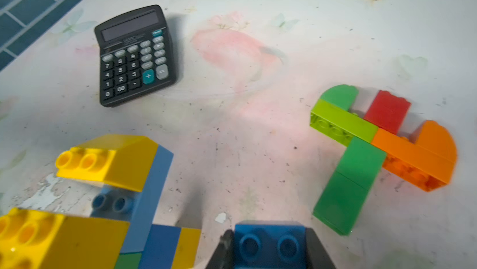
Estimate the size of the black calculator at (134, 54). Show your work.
Real size ≈ 12.4 cm
Edge pixels: (100, 65), (171, 43)
Size in the image = √((171 − 100)² + (65 − 43)²) = 74 px
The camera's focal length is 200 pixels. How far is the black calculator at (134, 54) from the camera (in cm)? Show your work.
Depth = focal length × real size / size in the image = 200 × 12.4 / 74 = 33.5 cm
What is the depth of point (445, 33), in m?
0.271
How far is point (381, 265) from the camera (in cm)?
16.8
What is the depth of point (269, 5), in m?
0.363
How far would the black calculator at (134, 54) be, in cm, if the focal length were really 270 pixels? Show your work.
Depth = focal length × real size / size in the image = 270 × 12.4 / 74 = 45.2 cm
